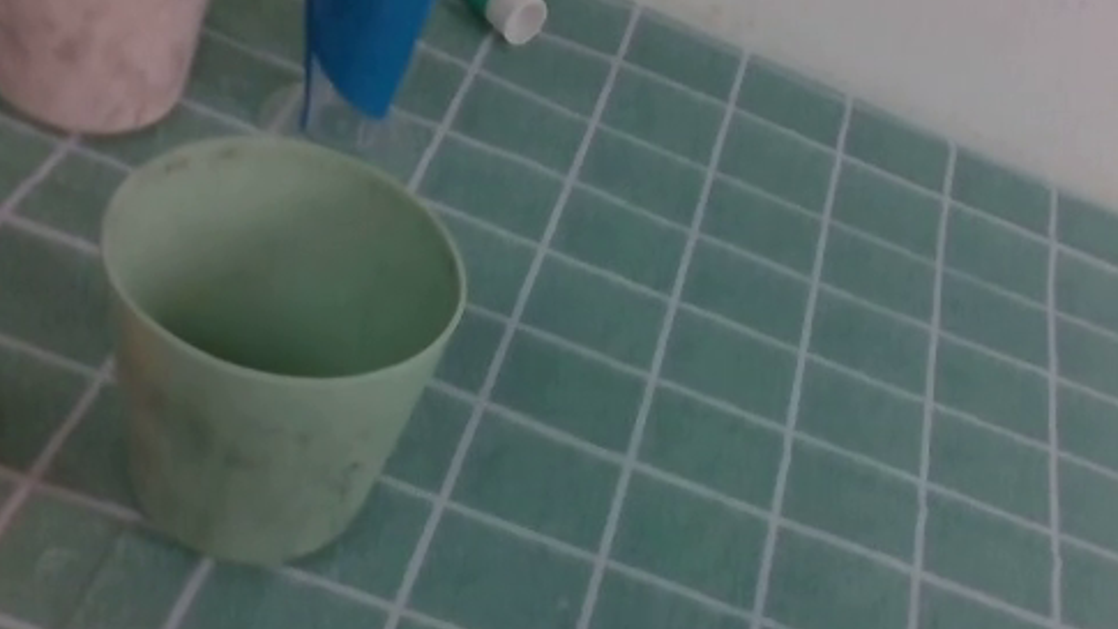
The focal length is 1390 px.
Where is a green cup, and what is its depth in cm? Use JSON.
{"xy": [273, 349], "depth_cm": 37.2}
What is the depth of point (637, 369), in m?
0.457
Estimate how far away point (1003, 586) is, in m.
0.454
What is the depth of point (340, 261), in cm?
35.6
